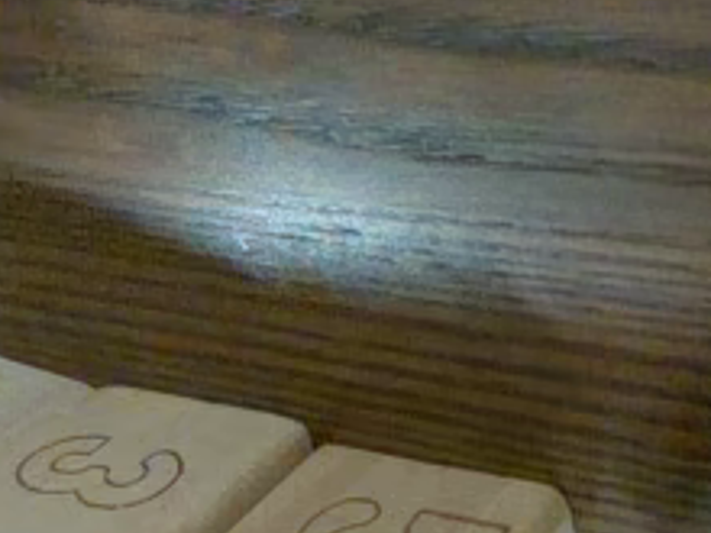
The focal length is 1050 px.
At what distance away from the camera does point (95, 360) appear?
13.1 centimetres

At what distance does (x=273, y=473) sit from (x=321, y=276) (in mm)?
22

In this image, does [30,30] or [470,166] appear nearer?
[470,166]

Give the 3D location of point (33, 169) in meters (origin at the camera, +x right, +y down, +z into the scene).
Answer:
(-0.033, -0.010, 0.123)

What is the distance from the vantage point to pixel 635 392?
0.300ft

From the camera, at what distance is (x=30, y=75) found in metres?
0.117

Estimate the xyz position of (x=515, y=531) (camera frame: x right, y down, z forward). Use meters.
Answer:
(0.015, 0.025, 0.097)

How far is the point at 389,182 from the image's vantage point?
97 mm

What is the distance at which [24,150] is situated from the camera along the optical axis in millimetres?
122

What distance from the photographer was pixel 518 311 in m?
0.095

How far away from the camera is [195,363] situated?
0.122 metres

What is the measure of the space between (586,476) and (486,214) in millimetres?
28

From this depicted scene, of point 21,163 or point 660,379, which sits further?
point 21,163

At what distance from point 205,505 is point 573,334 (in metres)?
0.040

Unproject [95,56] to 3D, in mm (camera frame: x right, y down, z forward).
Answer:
(-24, -20, 110)

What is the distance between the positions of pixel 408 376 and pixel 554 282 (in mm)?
21

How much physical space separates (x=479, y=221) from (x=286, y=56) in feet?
0.075

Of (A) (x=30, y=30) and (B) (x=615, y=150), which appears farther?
(A) (x=30, y=30)

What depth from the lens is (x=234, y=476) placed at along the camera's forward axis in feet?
0.361

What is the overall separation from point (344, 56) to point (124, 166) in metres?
0.031

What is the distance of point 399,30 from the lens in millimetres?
89
